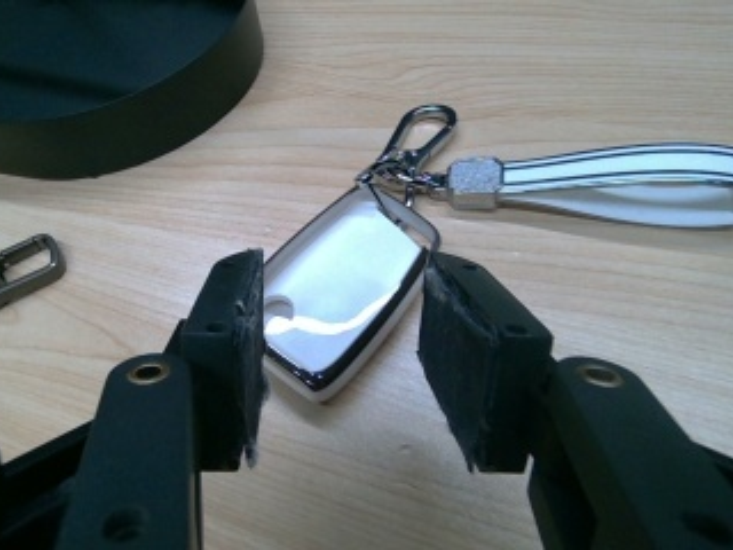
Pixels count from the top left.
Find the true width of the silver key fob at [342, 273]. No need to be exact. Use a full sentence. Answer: The silver key fob at [342, 273] is approximately 4 cm in width.
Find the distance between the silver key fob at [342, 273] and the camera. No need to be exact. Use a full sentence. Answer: The camera is separated from the silver key fob at [342, 273] by 15 cm.
